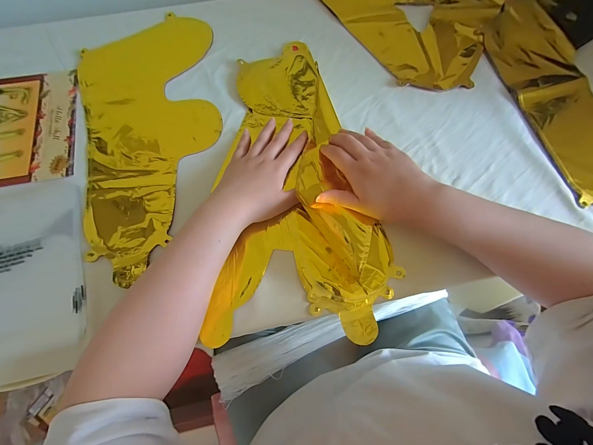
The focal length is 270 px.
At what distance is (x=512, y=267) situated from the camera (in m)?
0.29

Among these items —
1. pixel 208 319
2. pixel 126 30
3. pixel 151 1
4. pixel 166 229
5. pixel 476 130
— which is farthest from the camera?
pixel 151 1

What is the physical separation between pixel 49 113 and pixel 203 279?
362 mm

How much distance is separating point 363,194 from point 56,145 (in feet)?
1.42

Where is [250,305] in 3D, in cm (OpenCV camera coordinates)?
(-5.5, 10.1, 32.4)

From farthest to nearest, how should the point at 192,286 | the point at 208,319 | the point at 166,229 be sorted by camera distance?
the point at 166,229, the point at 208,319, the point at 192,286

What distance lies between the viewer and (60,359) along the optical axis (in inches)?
13.38

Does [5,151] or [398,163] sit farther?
[5,151]

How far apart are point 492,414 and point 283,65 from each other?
50.0 centimetres

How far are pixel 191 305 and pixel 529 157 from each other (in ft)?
1.62

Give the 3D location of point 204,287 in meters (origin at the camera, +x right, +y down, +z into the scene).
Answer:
(-0.100, 0.071, 0.291)

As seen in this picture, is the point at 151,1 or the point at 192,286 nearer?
the point at 192,286

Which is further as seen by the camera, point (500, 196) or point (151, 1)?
point (151, 1)

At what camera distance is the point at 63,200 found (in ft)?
1.17

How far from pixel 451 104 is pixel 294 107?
0.24m

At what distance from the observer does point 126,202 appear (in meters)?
0.36

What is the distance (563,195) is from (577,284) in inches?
6.69

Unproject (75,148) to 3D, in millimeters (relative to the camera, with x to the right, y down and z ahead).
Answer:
(-317, -105, 384)

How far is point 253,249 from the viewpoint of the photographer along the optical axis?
1.128ft

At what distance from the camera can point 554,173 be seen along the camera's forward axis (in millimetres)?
378

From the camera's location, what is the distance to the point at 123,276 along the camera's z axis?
0.32 meters

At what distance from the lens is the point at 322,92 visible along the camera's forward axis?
15.97 inches

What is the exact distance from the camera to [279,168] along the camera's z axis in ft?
1.15
